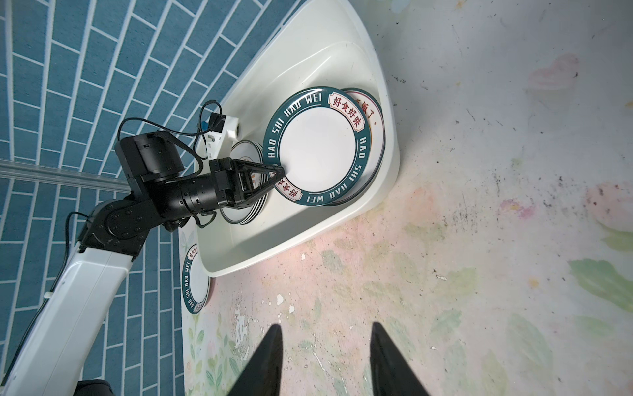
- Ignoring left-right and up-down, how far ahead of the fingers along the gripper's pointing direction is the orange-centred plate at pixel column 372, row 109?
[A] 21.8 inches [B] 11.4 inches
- B
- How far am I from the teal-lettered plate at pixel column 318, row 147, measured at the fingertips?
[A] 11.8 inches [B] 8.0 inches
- A
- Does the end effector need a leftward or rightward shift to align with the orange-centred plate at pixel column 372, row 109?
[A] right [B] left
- A
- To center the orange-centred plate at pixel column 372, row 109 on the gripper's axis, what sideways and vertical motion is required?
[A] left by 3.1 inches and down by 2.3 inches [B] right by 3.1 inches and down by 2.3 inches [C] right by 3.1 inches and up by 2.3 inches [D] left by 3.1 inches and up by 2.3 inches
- C
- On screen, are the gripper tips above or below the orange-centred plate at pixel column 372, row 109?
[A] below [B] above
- A
